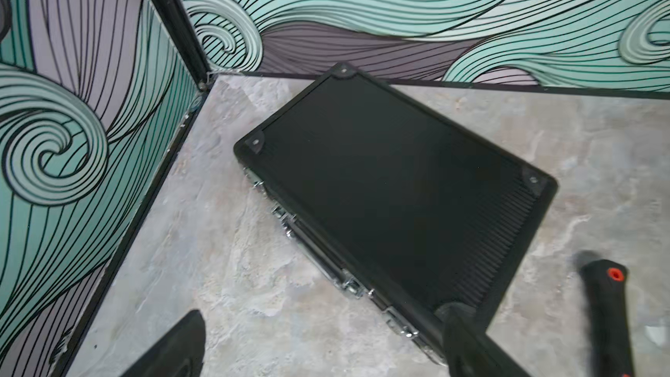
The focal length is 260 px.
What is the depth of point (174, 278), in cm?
30.3
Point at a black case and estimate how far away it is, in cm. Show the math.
Position in the image: (399, 194)
Opposite edges: (248, 133), (512, 279)
Size in the image = √((512 - 248)² + (279 - 133)²) = 302 px
Physical size ≈ 29.9 cm
Distance from the camera = focal length · physical size / size in the image = 260 · 29.9 / 302 = 25.7 cm
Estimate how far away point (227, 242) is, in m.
0.322
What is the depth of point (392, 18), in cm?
39.6
